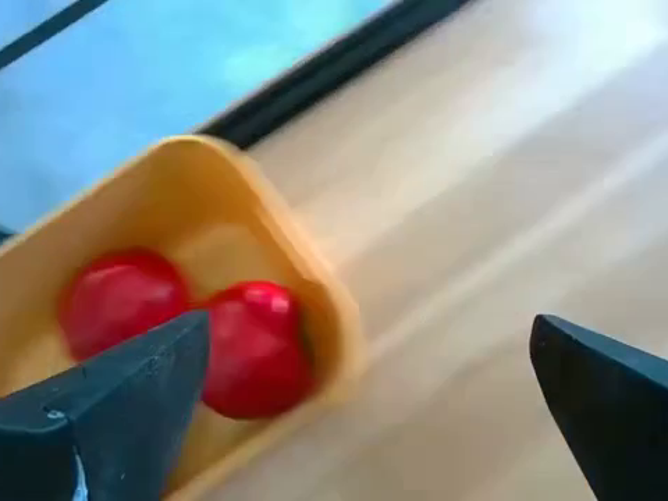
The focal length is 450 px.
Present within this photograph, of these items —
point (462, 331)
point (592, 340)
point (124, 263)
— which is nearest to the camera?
point (592, 340)

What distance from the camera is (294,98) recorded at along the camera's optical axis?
286mm

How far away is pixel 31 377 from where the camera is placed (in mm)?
248

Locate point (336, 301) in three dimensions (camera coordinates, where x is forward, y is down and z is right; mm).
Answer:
(196, 22, 1)

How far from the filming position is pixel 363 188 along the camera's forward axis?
10.98 inches

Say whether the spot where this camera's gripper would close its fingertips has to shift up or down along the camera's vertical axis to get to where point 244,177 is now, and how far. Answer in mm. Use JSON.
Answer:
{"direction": "up", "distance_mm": 53}

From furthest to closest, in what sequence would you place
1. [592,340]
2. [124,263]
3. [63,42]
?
[63,42], [124,263], [592,340]

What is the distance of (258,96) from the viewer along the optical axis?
0.284 meters

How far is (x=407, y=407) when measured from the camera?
0.812 feet

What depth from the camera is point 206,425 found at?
0.813 feet

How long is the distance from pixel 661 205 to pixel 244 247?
24.0 cm

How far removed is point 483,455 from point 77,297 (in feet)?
0.741

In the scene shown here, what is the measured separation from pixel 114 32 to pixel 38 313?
1.309m

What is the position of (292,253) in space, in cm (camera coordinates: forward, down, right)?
(20.7, 0.2, -1.9)

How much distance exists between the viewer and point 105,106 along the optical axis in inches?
47.59

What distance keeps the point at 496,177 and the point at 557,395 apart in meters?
0.203

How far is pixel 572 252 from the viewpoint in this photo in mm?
260

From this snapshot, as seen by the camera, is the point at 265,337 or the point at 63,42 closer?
the point at 265,337

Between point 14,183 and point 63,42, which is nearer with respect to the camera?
point 14,183

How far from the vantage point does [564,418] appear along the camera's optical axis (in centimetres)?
9.0

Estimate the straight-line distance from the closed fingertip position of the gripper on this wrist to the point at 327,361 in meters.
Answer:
0.106

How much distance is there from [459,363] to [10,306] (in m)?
0.245

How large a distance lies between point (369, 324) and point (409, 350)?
0.026m

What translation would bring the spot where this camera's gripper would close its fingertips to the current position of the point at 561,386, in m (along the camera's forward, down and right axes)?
(-0.020, 0.007, 0.039)

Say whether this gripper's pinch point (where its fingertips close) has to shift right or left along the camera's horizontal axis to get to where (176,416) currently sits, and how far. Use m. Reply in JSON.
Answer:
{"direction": "left", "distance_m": 0.039}

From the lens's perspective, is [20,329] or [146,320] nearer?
[146,320]

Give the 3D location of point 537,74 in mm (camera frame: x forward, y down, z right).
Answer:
(287, -111, 128)
